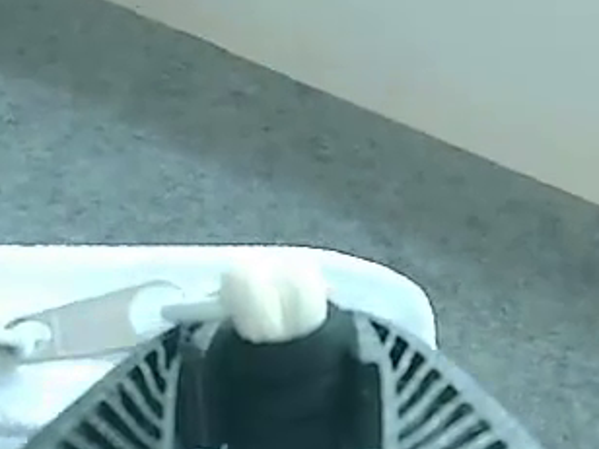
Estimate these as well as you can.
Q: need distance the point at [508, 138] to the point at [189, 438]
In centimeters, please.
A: 44 cm
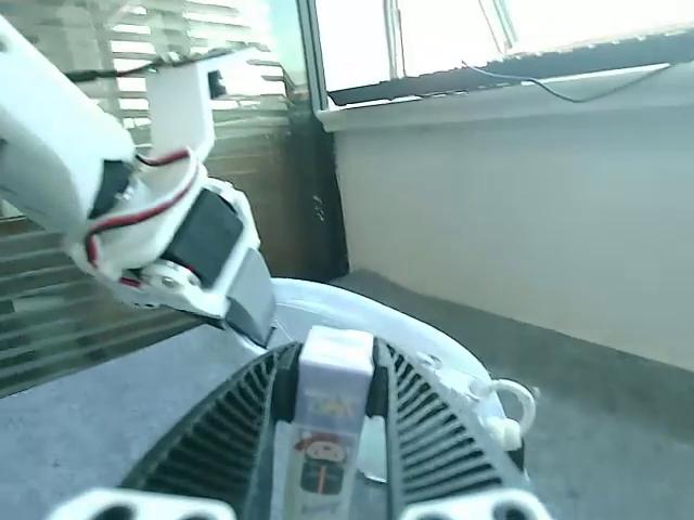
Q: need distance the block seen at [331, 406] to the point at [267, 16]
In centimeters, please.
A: 80 cm
